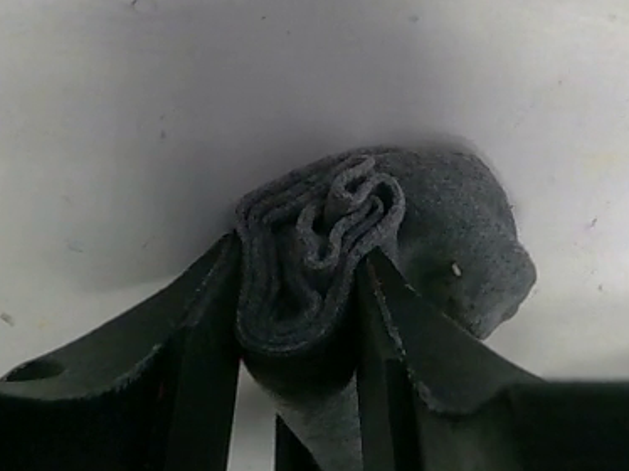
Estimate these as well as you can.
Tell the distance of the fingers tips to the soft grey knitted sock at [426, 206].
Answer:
3.1 cm
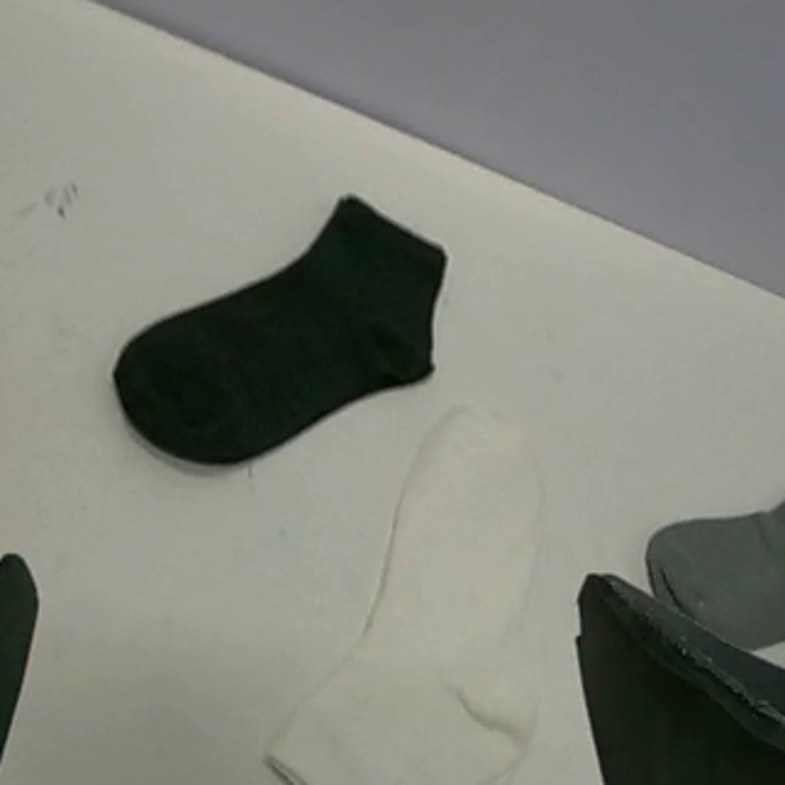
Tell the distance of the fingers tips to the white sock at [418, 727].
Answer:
33.8 cm
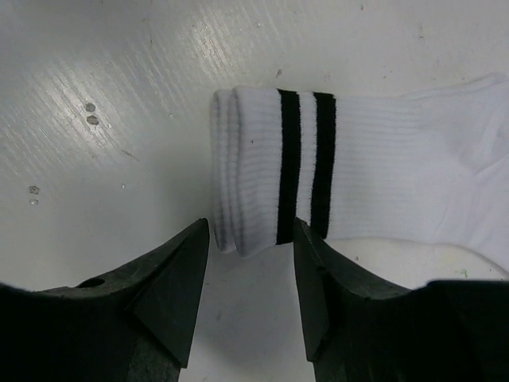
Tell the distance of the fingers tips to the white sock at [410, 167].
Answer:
9.4 cm
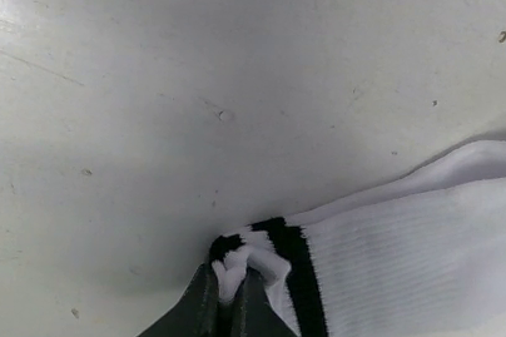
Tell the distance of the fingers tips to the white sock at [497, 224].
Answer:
8.7 cm
